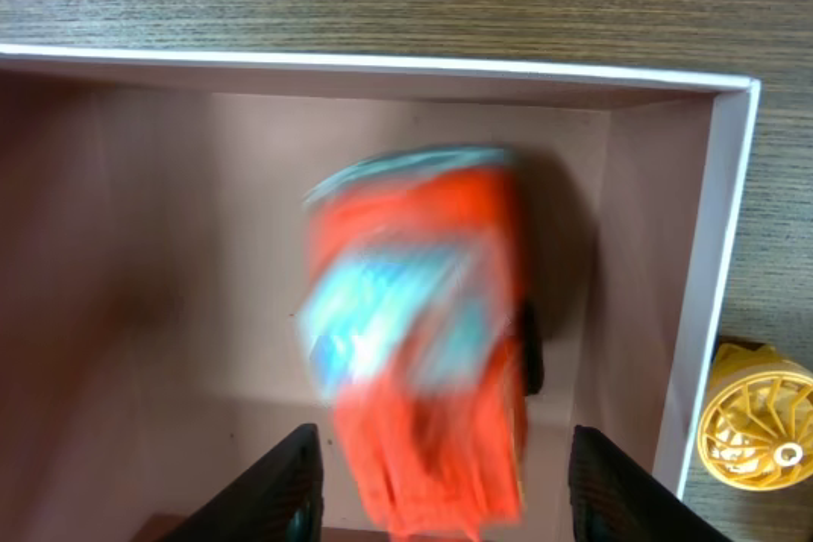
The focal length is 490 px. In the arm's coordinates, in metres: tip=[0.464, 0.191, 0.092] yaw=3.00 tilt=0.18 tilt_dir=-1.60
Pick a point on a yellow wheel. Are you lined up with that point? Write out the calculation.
Yellow wheel: pixel (769, 428)
Where the gripper would land: (453, 366)
Error right in the picture ≈ 0.110 m
Error up in the picture ≈ -0.039 m
Picture right, in the arm's axes = (cos(yaw), sin(yaw)) = (cos(3.00), sin(3.00)) = (-0.990, 0.141)
Picture up, in the arm's axes = (-sin(yaw), cos(yaw)) = (-0.141, -0.990)
Move = error right · picture right + error up · picture up = 0.110 · (-0.990, 0.141) + (-0.039) · (-0.141, -0.990) = (-0.103, 0.054) m
Target = tip + move = (0.464, 0.191) + (-0.103, 0.054) = (0.361, 0.245) m
Length of the move = √((-0.103)² + 0.054²) = 0.116 m
Lined up (within 0.02 m)? 0.116 ≥ 0.02, so no
